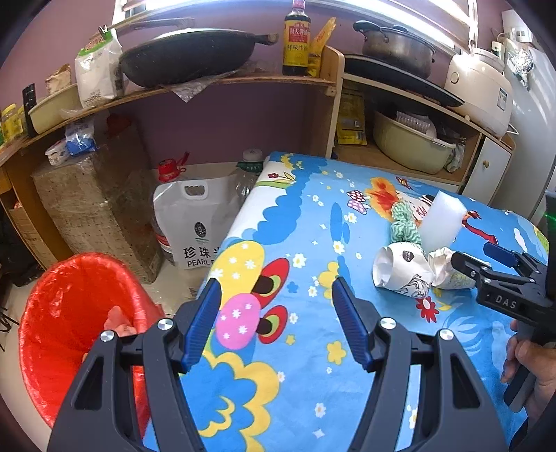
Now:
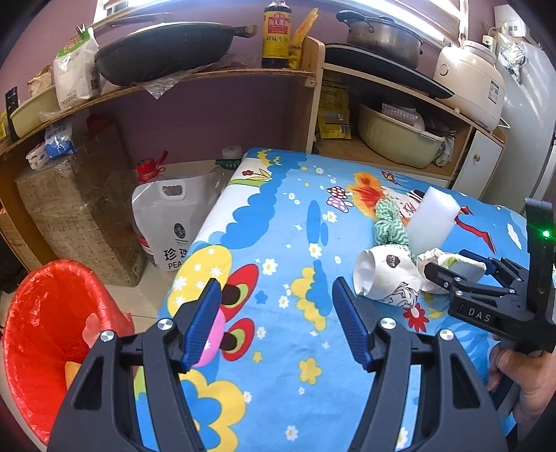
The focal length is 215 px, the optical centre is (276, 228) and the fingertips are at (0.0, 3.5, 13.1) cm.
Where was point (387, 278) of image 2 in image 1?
[403, 271]
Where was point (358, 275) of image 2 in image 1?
[377, 269]
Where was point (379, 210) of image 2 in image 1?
[394, 212]
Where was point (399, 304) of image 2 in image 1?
[413, 294]
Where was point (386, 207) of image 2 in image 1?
[401, 209]
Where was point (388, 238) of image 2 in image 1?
[403, 237]
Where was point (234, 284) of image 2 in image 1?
[267, 275]
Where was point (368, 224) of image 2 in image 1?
[385, 225]
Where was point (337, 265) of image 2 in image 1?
[358, 260]
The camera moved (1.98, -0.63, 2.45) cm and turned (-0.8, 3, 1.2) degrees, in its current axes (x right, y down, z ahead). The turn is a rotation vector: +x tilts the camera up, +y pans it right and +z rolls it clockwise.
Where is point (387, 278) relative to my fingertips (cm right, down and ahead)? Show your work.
In image 1: (403, 271)
Lens distortion: large, but it has little effect on this depth
Without the rotation = (403, 271) rotated by (0.8, -3, -1.2) degrees = (389, 264)
Disparity in y = 264 − 278 = -14 px
Pixels from centre = 264 − 228 = 36 px
Depth = (focal length × move down − pixels from centre × move ahead) ÷ disparity = (215 × (-0.63) − 36 × 2.45) ÷ (-14) = (-135.45 − 88.2) ÷ (-14) = -223.65 ÷ (-14) = 16.0 cm
Right of the camera ≈ 9.3 cm
Down from the camera ≈ 4.2 cm
From the fingertips = (right, down, depth) − fingertips = (9.3, 4.2, 16.0) − (0.0, 3.5, 13.1) = (9.3, 0.7, 2.9) cm
Between the fingers? no
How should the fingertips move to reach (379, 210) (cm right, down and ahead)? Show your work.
In image 1: (394, 212)
Lens distortion: too large to triangulate
Depth ≈ 25.4 cm
Right of the camera ≈ 13.2 cm
Down from the camera ≈ -2.3 cm
From the fingertips = (right, down, depth) − fingertips = (13.2, -2.3, 25.4) − (0.0, 3.5, 13.1) = (13.2, -5.8, 12.3) cm
Between the fingers? no
